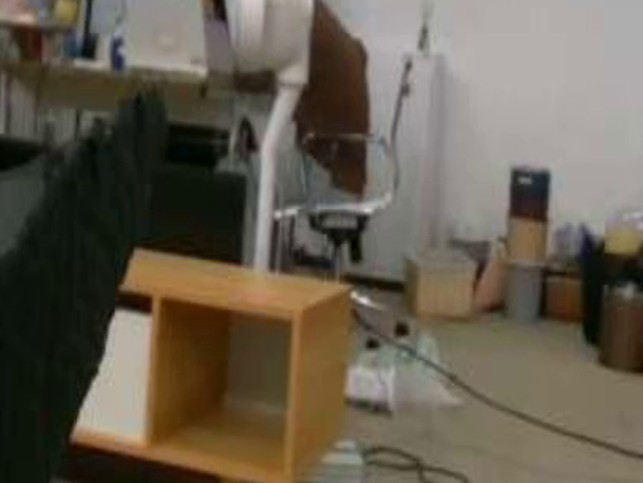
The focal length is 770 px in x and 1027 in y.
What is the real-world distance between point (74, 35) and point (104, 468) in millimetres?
1700

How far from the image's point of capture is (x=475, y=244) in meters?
4.08

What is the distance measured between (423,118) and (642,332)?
1.68m

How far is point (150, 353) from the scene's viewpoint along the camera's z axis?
150.0cm

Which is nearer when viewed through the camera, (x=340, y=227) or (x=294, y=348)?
(x=294, y=348)

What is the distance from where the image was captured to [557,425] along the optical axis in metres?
2.34

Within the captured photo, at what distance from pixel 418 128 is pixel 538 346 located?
4.510 ft

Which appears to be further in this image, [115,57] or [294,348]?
[115,57]

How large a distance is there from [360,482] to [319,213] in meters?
1.21

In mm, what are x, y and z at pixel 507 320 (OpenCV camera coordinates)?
(913, 289, 3755)

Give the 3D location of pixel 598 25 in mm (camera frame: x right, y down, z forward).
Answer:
(1508, -878, 3993)

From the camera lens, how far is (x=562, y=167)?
410.5cm

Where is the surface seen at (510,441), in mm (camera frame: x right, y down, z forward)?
(539, 424, 2198)

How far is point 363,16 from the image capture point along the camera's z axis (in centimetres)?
445.6

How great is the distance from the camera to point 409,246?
4.31 meters

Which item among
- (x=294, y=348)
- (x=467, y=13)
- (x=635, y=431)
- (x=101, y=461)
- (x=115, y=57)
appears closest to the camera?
(x=294, y=348)

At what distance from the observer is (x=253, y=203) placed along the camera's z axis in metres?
1.85

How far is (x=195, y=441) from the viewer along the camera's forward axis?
1.54 meters

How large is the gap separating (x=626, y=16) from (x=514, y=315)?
1.39 m

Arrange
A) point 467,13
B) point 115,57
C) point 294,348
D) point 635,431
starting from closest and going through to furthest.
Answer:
point 294,348, point 635,431, point 115,57, point 467,13

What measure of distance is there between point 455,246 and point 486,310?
34.2 centimetres

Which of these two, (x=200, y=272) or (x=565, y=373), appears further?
(x=565, y=373)

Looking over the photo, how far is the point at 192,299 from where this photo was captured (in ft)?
4.87
